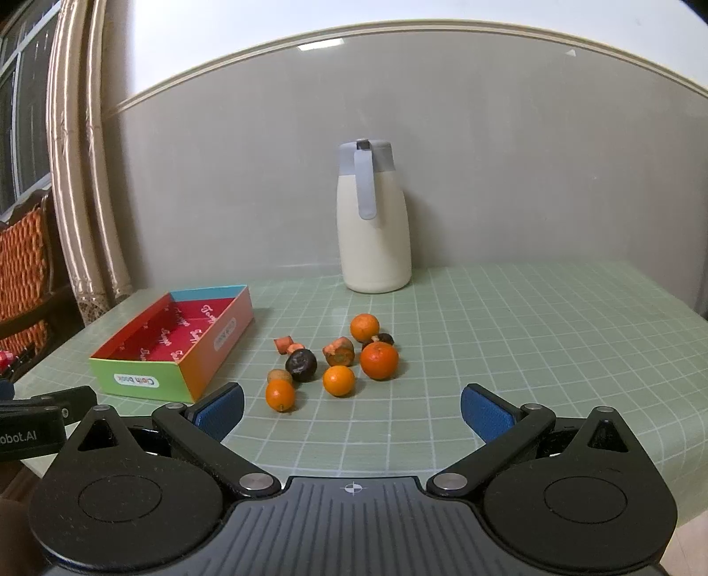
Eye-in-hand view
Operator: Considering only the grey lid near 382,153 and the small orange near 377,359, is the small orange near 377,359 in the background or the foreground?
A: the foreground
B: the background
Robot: A
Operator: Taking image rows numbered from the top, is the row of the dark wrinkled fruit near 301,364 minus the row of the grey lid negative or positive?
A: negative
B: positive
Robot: B
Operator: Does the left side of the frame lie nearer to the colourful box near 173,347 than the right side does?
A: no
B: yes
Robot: B
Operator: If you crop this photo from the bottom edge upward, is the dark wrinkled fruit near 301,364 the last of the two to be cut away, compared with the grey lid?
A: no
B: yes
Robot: A
